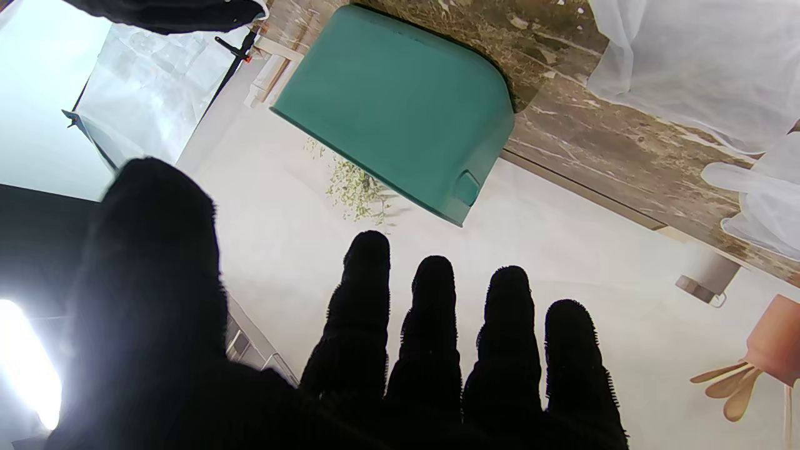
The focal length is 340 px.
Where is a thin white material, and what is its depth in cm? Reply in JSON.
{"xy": [698, 64], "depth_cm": 17.8}
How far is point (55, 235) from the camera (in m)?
2.690
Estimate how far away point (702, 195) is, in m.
0.314
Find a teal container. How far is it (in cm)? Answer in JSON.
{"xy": [395, 95], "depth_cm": 32.4}
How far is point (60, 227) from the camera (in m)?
2.728
